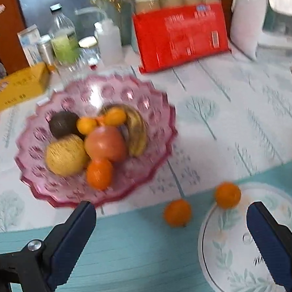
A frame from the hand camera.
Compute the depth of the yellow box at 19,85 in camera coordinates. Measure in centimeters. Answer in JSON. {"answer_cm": 45.0}
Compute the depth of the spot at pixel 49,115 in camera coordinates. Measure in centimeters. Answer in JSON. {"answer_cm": 36.6}
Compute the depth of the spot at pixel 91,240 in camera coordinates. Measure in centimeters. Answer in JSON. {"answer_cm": 27.4}
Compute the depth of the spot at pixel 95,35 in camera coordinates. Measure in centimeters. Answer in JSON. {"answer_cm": 52.7}
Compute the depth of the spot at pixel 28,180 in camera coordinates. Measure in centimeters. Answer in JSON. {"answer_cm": 26.5}
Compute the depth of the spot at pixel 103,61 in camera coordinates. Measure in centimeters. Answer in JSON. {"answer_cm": 53.5}
